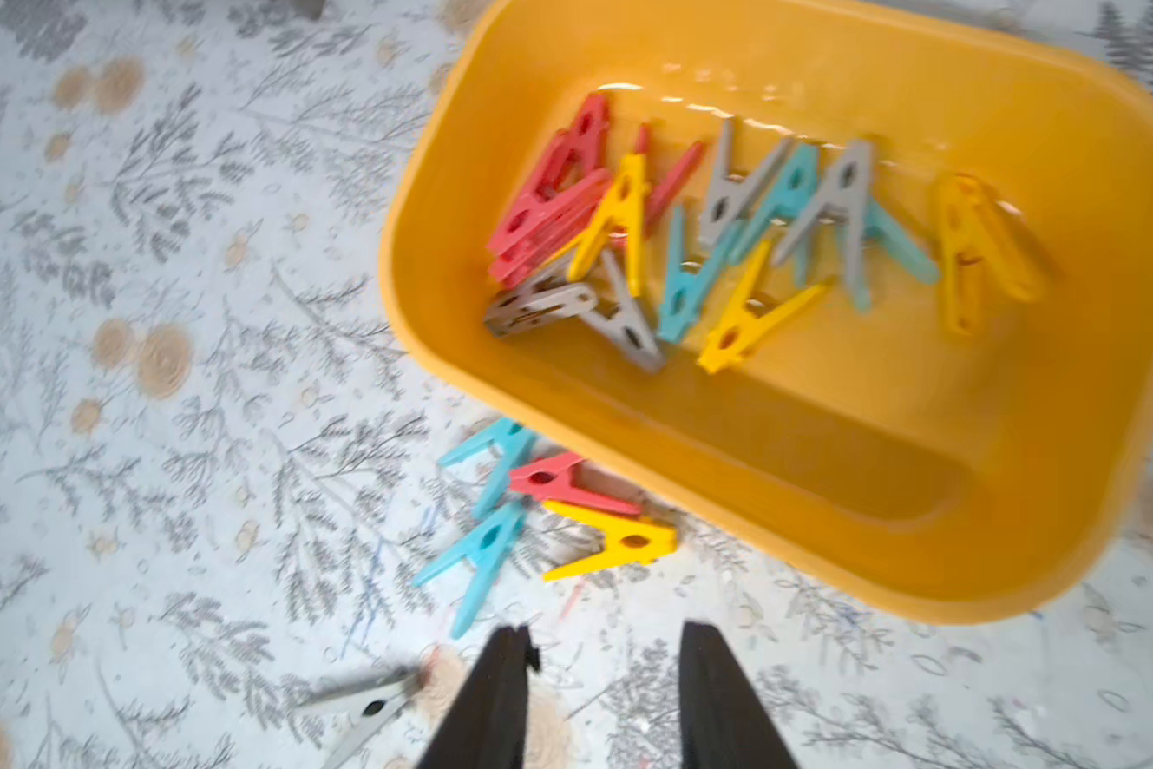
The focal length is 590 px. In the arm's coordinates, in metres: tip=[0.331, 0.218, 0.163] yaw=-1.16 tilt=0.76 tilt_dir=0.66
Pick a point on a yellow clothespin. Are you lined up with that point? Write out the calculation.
Yellow clothespin: pixel (637, 539)
Where the gripper would land if lowered straight down: (690, 564)
Gap right in the picture ≈ -0.020 m
Gap up in the picture ≈ 0.009 m
Picture right, in the arm's axes = (cos(yaw), sin(yaw)) = (cos(-1.16), sin(-1.16)) = (0.399, -0.917)
Picture up, in the arm's axes = (-sin(yaw), cos(yaw)) = (0.917, 0.399)
Move = gap right × picture right + gap up × picture up = -0.020 × (0.399, -0.917) + 0.009 × (0.917, 0.399) = (0.000, 0.022) m
Goal = tip + move = (0.331, 0.218) + (0.000, 0.022) = (0.331, 0.240) m
Distance to move = √(0.000² + 0.022²) = 0.022 m
Lined up (within 0.02 m)? 0.022 ≥ 0.02, so no
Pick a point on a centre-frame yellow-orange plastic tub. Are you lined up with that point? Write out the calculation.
Centre-frame yellow-orange plastic tub: pixel (914, 460)
Where the gripper would land if lowered straight down: (690, 564)
Gap right in the picture ≈ 0.087 m
Gap up in the picture ≈ 0.037 m
Picture right, in the arm's axes = (cos(yaw), sin(yaw)) = (cos(-1.16), sin(-1.16)) = (0.399, -0.917)
Picture up, in the arm's axes = (-sin(yaw), cos(yaw)) = (0.917, 0.399)
Move = gap right × picture right + gap up × picture up = 0.087 × (0.399, -0.917) + 0.037 × (0.917, 0.399) = (0.069, -0.065) m
Goal = tip + move = (0.331, 0.218) + (0.069, -0.065) = (0.400, 0.153) m
Distance to move = √(0.069² + (-0.065)²) = 0.095 m
Lined up (within 0.02 m)? 0.095 ≥ 0.02, so no
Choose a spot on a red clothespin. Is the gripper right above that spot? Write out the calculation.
Red clothespin: pixel (573, 153)
Where the gripper would land if lowered straight down: (690, 564)
Gap right in the picture ≈ -0.047 m
Gap up in the picture ≈ 0.169 m
Picture right, in the arm's axes = (cos(yaw), sin(yaw)) = (cos(-1.16), sin(-1.16)) = (0.399, -0.917)
Picture up, in the arm's axes = (-sin(yaw), cos(yaw)) = (0.917, 0.399)
Move = gap right × picture right + gap up × picture up = -0.047 × (0.399, -0.917) + 0.169 × (0.917, 0.399) = (0.136, 0.111) m
Goal = tip + move = (0.331, 0.218) + (0.136, 0.111) = (0.467, 0.329) m
Distance to move = √(0.136² + 0.111²) = 0.176 m
Lined up (within 0.02 m)? 0.176 ≥ 0.02, so no
